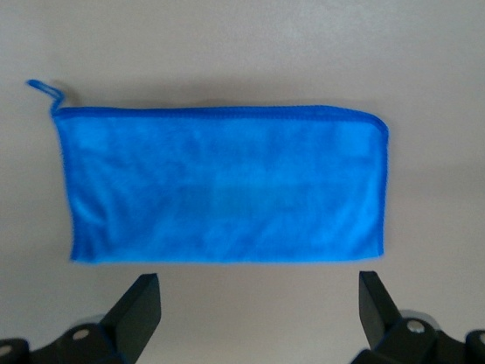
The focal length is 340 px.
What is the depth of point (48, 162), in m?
0.298
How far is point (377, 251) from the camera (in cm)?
32.5
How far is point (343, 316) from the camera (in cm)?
35.0
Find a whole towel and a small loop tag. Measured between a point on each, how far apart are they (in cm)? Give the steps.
Whole towel: at (223, 182), depth ≈ 30.7 cm
Small loop tag: at (43, 87), depth ≈ 28.0 cm
Difference in the image plane ≈ 16.7 cm
Depth difference = 30.7 - 28.0 = 2.7 cm
Straight-line distance = √(difference in the image plane² + depth difference²) = √(16.7² + 2.7²) = 16.9 cm
